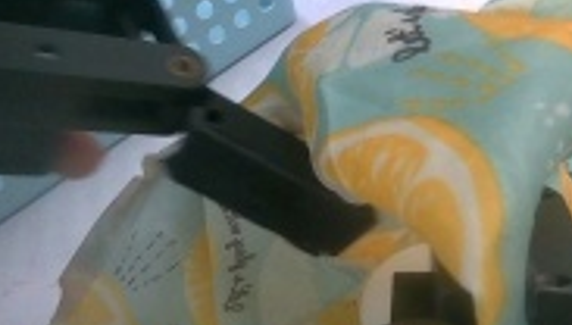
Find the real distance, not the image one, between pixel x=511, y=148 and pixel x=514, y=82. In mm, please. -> 15 mm
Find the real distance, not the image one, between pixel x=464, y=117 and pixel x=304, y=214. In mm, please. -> 49 mm
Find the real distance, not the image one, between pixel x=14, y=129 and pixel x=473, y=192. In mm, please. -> 85 mm
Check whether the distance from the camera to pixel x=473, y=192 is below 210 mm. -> yep
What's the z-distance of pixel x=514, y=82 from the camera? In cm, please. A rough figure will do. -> 10 cm
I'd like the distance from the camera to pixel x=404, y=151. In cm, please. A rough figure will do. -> 10 cm
